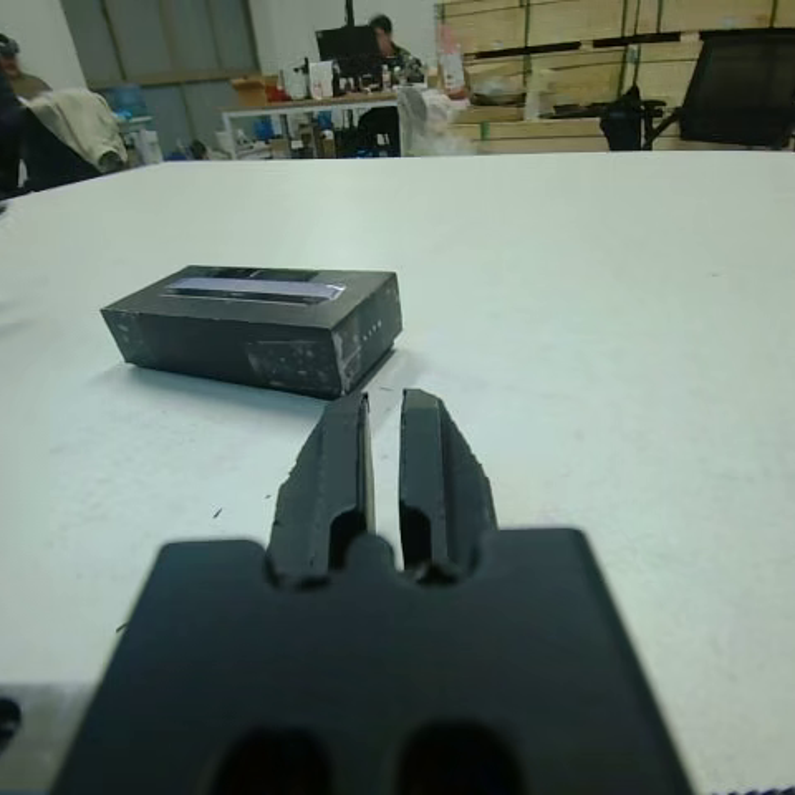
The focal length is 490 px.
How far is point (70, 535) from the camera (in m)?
0.133
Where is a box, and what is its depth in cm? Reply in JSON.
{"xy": [254, 332], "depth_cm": 17.8}
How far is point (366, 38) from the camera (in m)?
3.460
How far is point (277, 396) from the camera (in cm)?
18.4
